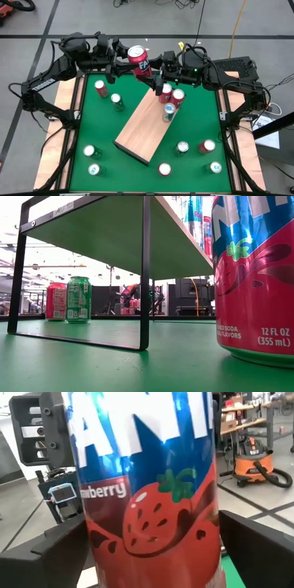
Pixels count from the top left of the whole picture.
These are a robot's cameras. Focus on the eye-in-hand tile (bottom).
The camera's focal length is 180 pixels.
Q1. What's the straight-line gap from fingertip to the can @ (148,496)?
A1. That's about 42 mm.

